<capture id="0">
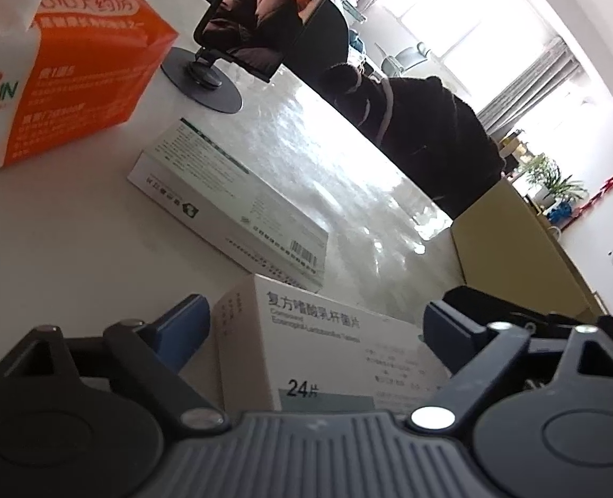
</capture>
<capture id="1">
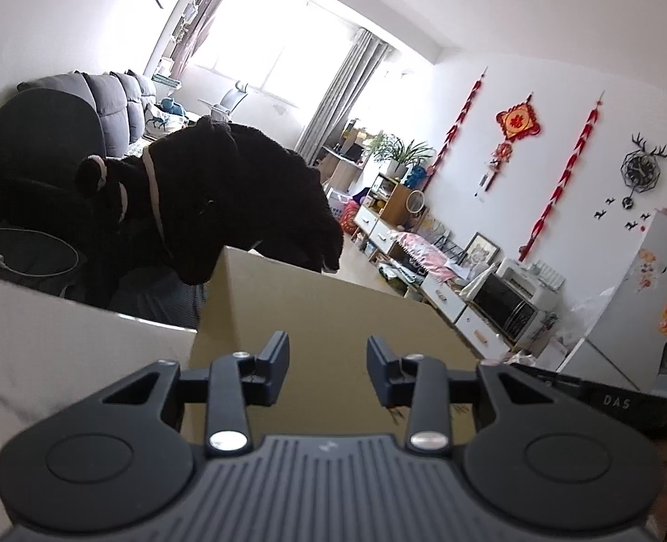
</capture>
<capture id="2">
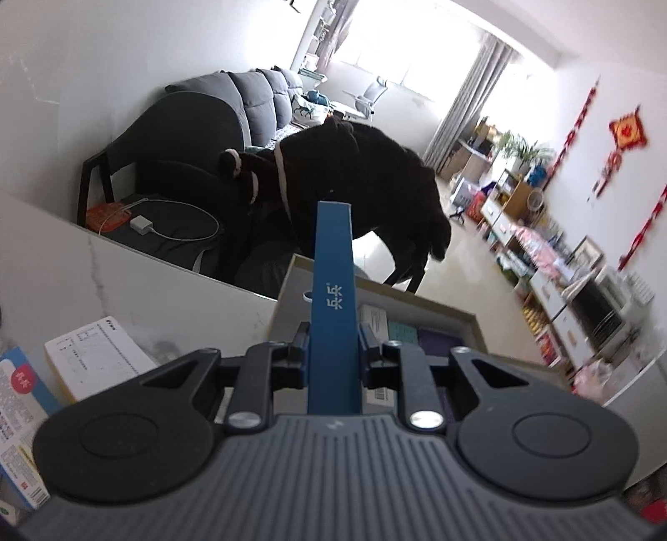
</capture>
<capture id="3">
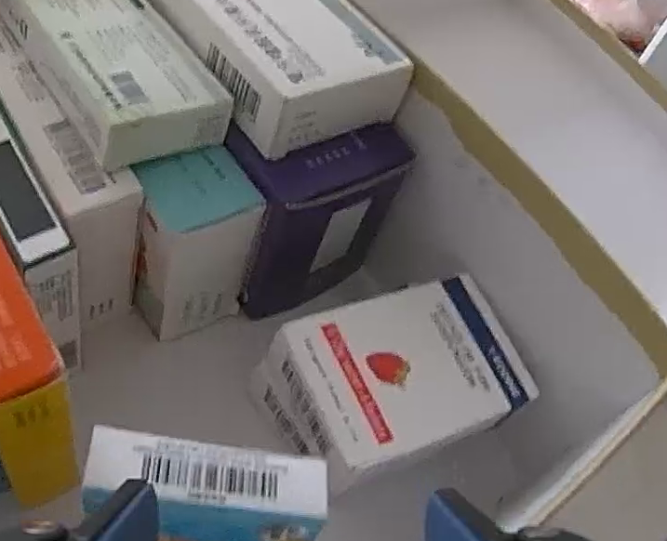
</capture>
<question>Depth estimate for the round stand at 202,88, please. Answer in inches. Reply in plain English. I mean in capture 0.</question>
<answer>Close to 11.4in.</answer>
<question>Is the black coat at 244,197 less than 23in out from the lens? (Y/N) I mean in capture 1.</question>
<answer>N</answer>
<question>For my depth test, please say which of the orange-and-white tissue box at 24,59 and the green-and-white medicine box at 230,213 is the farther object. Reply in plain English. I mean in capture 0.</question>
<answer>The green-and-white medicine box is further away.</answer>
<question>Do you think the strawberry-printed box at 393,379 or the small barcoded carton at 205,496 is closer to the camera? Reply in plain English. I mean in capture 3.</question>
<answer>The small barcoded carton is nearer the lens.</answer>
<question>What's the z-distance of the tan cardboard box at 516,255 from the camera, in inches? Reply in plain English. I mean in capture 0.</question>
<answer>That's 15.4in.</answer>
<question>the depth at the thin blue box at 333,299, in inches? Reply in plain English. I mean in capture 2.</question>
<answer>Approximately 5.6in.</answer>
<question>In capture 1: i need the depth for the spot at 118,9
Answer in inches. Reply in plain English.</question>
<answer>Roughly 44.4in.</answer>
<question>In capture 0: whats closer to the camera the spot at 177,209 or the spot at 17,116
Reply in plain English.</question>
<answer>The spot at 17,116, by the look of it.</answer>
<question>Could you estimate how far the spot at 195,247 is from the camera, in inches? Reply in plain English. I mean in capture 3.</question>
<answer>Roughly 9.4in.</answer>
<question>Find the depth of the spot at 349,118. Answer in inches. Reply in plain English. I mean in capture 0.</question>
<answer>Looks like 36.7in.</answer>
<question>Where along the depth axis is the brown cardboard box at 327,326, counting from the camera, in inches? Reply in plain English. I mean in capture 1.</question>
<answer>The camera is 8.8in from the brown cardboard box at 327,326.</answer>
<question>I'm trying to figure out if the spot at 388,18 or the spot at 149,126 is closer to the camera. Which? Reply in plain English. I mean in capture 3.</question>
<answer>The spot at 149,126 is closer to the camera.</answer>
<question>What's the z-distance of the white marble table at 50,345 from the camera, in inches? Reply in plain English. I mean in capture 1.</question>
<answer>About 8.3in.</answer>
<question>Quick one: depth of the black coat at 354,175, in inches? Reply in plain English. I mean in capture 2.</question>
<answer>32.8in from the camera.</answer>
